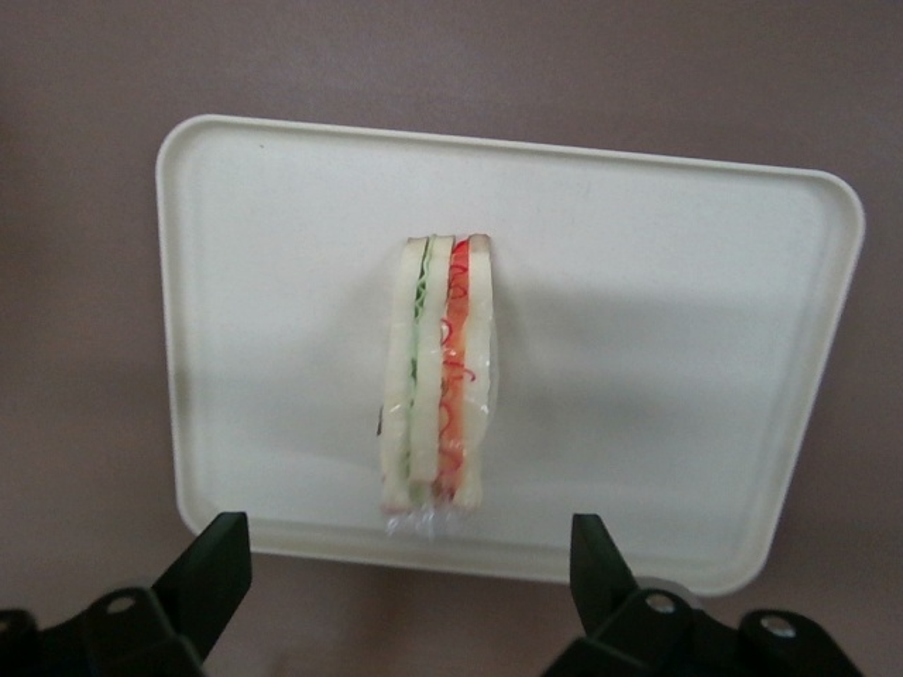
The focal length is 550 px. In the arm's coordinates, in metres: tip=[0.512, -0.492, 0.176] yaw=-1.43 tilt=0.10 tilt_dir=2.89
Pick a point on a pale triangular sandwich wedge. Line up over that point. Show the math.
Pale triangular sandwich wedge: at (435, 375)
Spot straight below the gripper: (434, 411)
Gap right in the image: about 0.000 m
Gap up in the image: about 0.013 m
Image right, in the arm's axes = (cos(yaw), sin(yaw)) = (cos(-1.43), sin(-1.43)) = (0.140, -0.990)
Image up, in the arm's axes = (-sin(yaw), cos(yaw)) = (0.990, 0.140)
Move = gap right * image right + gap up * image up = 0.000 * (0.140, -0.990) + 0.013 * (0.990, 0.140) = (0.013, 0.002) m
Goal = tip + move = (0.512, -0.492) + (0.013, 0.002) = (0.525, -0.490) m
Length of the move = sqrt(0.013^2 + 0.002^2) = 0.013 m
Lined up before the move (within 0.02 m)? 0.013 < 0.02, so yes
